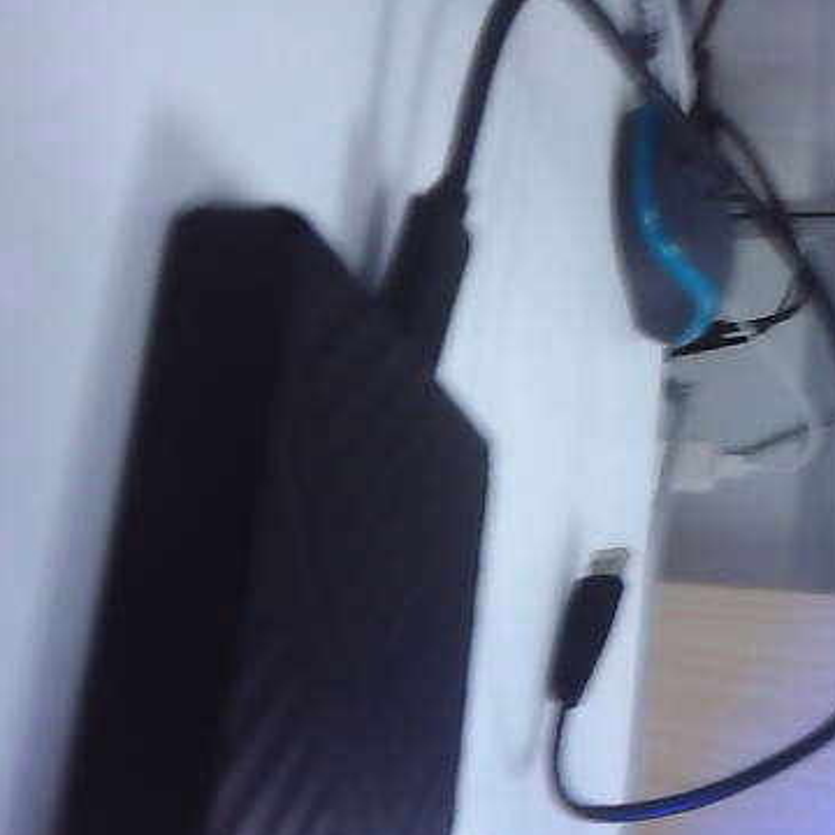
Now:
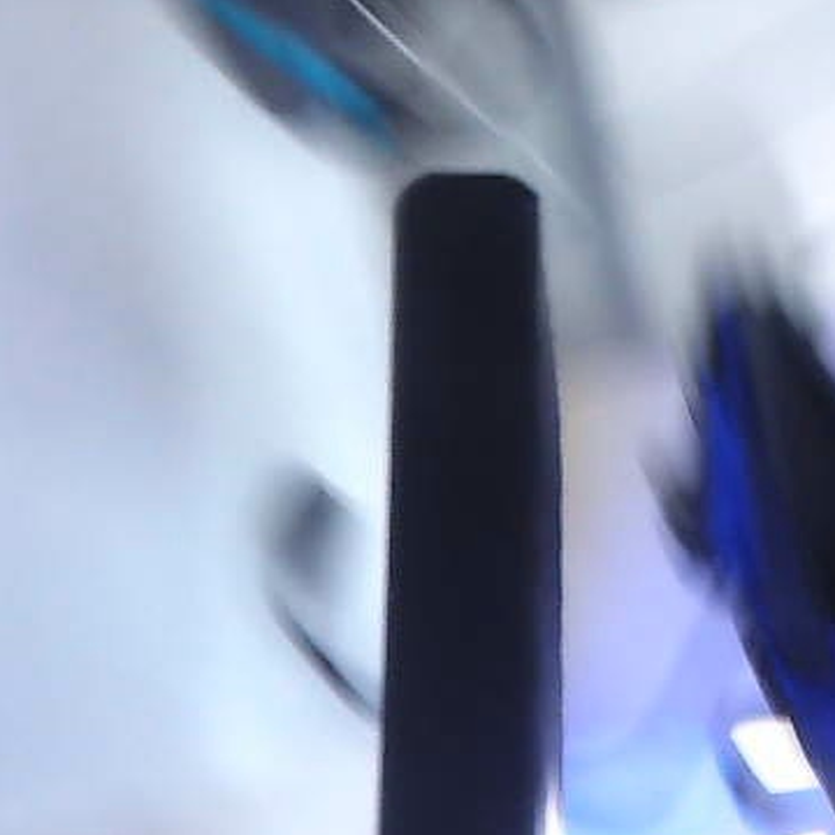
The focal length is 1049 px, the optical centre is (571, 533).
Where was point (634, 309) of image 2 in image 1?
out of view
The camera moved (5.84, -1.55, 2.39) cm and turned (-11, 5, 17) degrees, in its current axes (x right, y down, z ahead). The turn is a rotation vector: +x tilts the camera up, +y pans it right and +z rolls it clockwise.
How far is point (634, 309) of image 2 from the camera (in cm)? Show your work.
Same point in image 1: out of view, so can't triangulate
Depth by eye ≈ 69.4 cm
